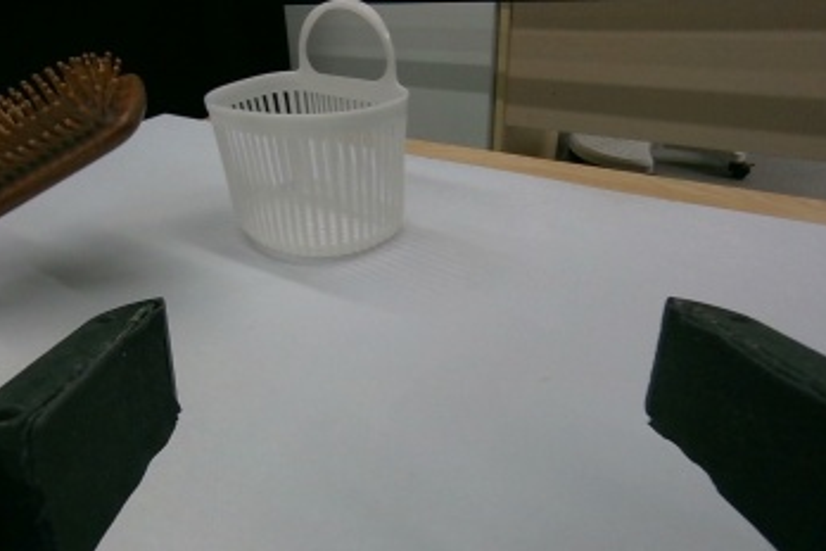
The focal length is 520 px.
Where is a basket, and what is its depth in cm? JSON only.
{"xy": [307, 124], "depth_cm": 27.8}
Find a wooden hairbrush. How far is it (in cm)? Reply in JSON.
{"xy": [48, 124], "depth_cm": 28.2}
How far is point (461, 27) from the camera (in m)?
1.382
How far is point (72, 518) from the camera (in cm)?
6.3
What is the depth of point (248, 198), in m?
0.329
